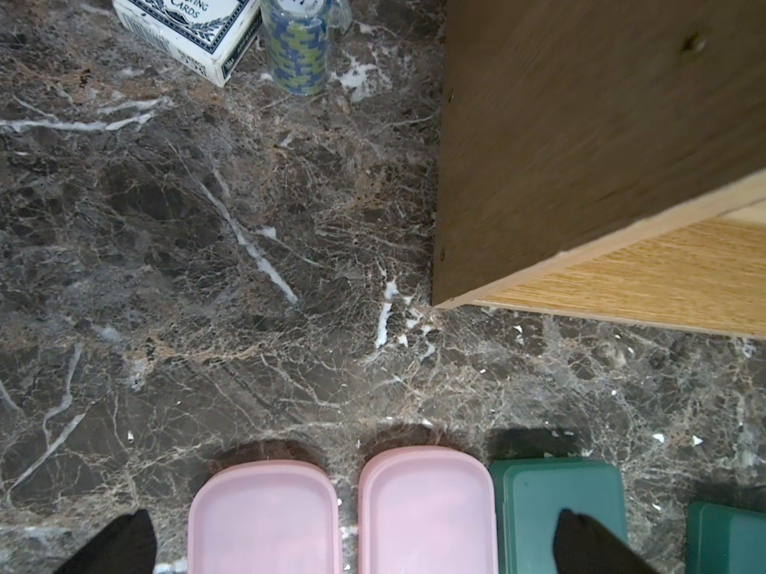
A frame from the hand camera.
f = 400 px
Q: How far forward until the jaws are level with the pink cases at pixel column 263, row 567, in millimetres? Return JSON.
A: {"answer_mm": 60}
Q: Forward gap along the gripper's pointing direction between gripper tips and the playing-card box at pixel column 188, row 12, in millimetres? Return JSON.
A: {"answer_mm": 216}
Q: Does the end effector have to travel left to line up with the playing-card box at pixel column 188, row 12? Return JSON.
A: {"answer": true}
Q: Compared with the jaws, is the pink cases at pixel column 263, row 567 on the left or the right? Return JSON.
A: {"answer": "left"}
